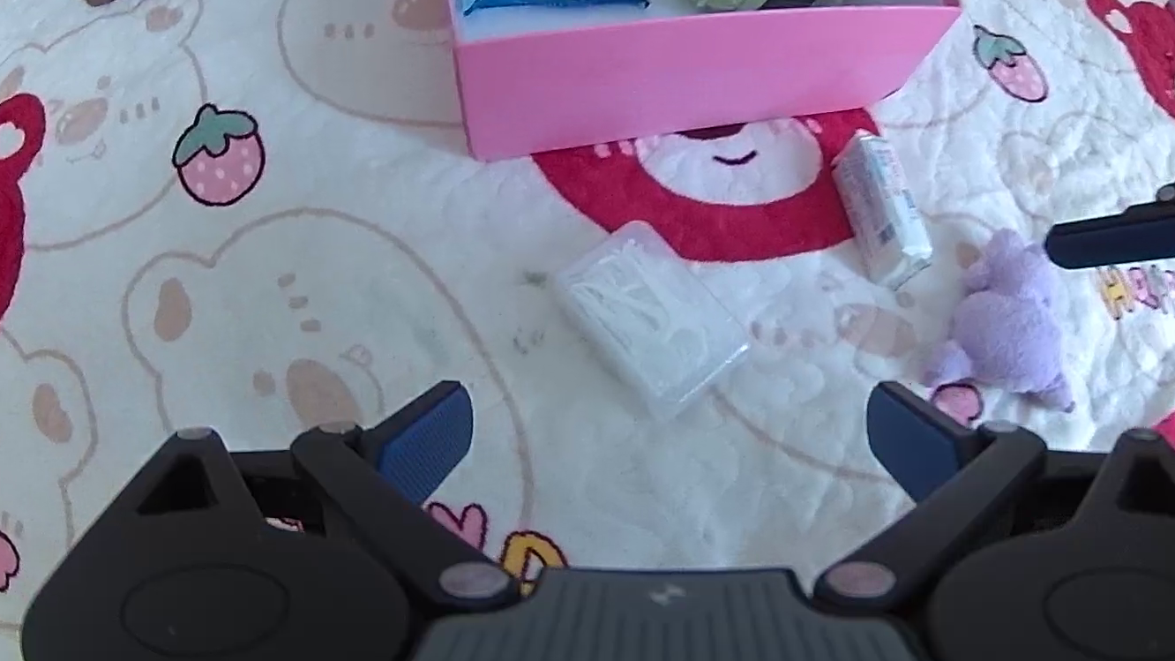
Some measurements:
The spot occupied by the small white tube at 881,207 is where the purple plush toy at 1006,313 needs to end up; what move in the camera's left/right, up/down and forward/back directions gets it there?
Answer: 74 millimeters to the left, then 61 millimeters up, then 20 millimeters forward.
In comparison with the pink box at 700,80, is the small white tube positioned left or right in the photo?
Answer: Right.
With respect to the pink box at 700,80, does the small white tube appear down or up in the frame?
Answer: Down.
